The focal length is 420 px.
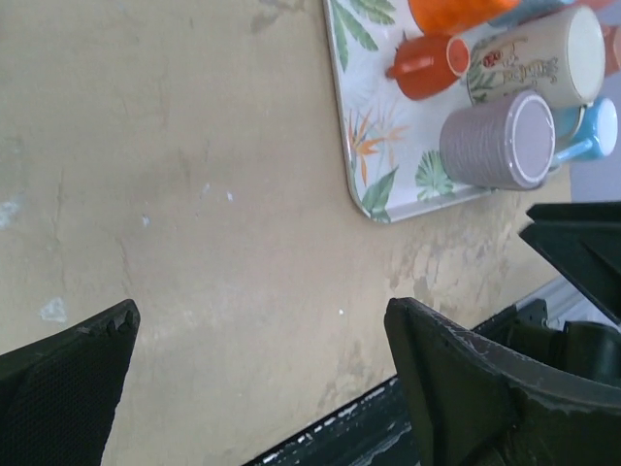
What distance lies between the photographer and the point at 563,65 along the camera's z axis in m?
0.43

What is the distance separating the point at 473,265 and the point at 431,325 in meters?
0.47

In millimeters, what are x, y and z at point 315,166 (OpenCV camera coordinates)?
(4, -62, 393)

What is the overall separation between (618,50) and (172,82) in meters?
0.54

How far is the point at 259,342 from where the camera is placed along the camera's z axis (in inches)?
14.33

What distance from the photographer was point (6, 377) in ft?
0.26

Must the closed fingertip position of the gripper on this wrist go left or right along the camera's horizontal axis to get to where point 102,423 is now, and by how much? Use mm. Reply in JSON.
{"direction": "left", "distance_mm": 46}

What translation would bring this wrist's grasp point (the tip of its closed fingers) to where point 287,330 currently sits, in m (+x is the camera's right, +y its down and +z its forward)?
(-0.007, 0.063, 0.233)

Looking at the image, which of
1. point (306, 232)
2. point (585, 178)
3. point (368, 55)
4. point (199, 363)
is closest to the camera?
point (199, 363)

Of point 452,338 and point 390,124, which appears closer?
point 452,338

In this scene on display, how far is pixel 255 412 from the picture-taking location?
0.36 m

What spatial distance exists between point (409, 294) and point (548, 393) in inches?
16.52

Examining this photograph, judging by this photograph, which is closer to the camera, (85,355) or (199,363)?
(85,355)

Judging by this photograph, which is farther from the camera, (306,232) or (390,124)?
(390,124)

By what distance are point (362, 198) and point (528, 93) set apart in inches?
8.08

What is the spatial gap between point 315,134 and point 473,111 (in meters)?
0.20

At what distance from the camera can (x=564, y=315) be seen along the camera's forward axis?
27.84 inches

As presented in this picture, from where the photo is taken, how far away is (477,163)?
46.0cm

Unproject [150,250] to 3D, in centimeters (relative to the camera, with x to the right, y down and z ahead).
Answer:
(-11.9, 1.3, 30.4)

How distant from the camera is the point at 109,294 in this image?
288 mm

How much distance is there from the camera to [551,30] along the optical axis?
0.44m

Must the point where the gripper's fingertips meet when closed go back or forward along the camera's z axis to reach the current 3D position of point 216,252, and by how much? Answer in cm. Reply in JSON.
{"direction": "forward", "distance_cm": 18.9}

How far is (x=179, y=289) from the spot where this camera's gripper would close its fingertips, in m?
0.19

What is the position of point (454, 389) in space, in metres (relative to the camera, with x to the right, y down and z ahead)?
(0.036, 0.039, 0.105)

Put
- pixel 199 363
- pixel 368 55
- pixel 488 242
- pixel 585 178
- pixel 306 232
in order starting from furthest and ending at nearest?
pixel 585 178 > pixel 488 242 > pixel 368 55 > pixel 306 232 > pixel 199 363

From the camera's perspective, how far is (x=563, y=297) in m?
0.70

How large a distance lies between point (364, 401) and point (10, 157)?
382mm
